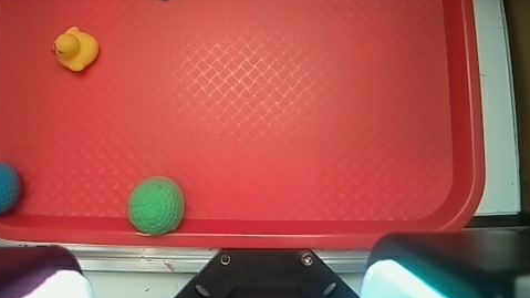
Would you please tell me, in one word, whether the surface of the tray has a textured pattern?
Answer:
Yes
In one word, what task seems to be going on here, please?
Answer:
Picking
The object near [156, 204] — how wide is it in reality?
Answer:
approx. 1.5 inches
Estimate the camera's range to the yellow rubber duck near [76, 50].
Answer:
approx. 11.2 inches
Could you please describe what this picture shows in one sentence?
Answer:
A gripper is positioned over a red textured tray holding a small yellow rubber duck, a green textured ball and a partly visible blue ball at the left edge.
